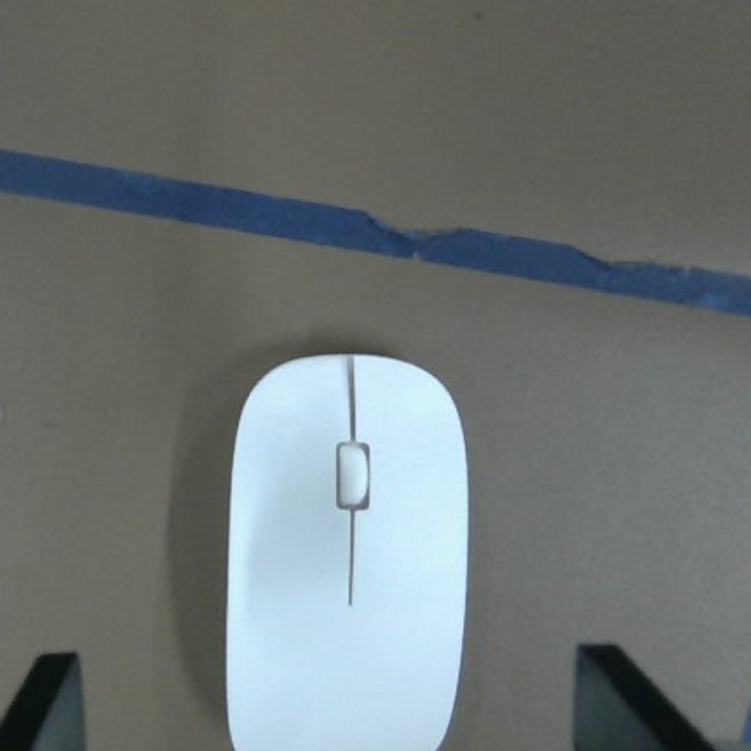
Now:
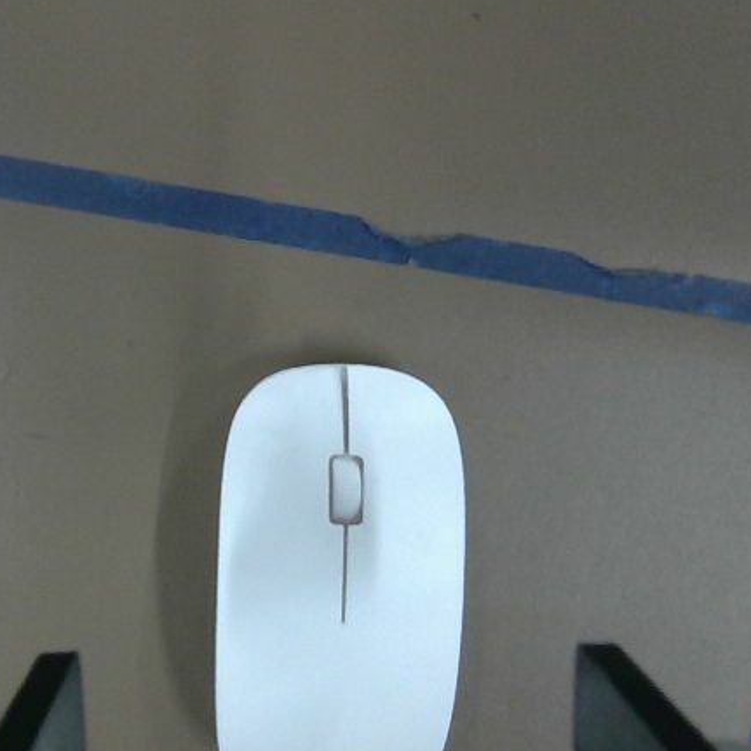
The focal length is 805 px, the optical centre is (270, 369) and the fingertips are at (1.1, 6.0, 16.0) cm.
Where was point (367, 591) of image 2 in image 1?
[372, 576]
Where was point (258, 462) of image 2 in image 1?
[268, 450]
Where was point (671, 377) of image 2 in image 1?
[669, 367]
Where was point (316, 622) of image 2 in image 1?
[324, 607]
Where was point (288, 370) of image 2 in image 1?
[296, 360]
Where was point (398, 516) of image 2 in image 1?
[403, 502]
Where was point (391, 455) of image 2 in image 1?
[396, 443]
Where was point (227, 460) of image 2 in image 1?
[237, 449]
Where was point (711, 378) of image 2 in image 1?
[708, 368]
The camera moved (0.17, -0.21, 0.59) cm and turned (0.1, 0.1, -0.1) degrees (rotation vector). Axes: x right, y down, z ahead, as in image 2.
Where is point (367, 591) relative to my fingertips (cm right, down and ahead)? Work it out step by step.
Same point in image 1: (372, 576)
Lens distortion: small, but the parallax is too slight for a reliable depth
Estimated depth ≈ 18.8 cm
Right of the camera = (x - centre x) · depth / focal length = (367 - 270) · 18.8 / 805 = 2.3 cm
Down from the camera = (y - centre y) · depth / focal length = (591 - 369) · 18.8 / 805 = 5.2 cm
From the fingertips = (right, down, depth) - fingertips = (2.3, 5.2, 18.8) - (1.1, 6.0, 16.0) = (1.2, -0.8, 2.8) cm
Would closing now pinch that exact spot? no
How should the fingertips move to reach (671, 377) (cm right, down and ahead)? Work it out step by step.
Same point in image 1: (669, 367)
Lens distortion: small
Without the rotation = (669, 367) rotated by (-0.1, -0.1, 0.1) degrees = (667, 369)
Shift in y = 369 - 377 = -8 px, too small to triangulate
Estimated depth ≈ 20.6 cm
Right of the camera = (x - centre x) · depth / focal length = (671 - 270) · 20.6 / 805 = 10.3 cm
Down from the camera = (y - centre y) · depth / focal length = (377 - 369) · 20.6 / 805 = 0.2 cm
From the fingertips = (right, down, depth) - fingertips = (10.3, 0.2, 20.6) - (1.1, 6.0, 16.0) = (9.2, -5.8, 4.6) cm
Would closing now pinch that exact spot? no
